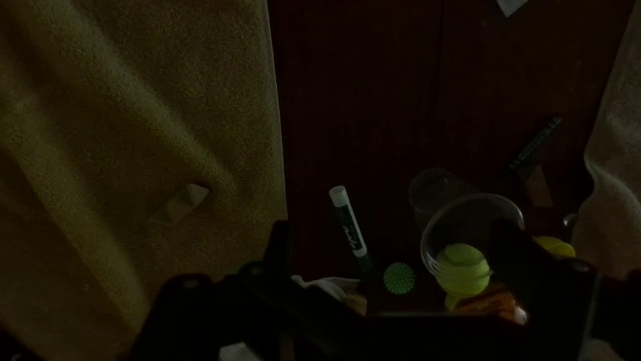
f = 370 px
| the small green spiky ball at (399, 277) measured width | 4.1 centimetres |
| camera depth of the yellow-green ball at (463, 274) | 42.5 centimetres |
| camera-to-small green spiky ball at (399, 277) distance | 45.8 centimetres |
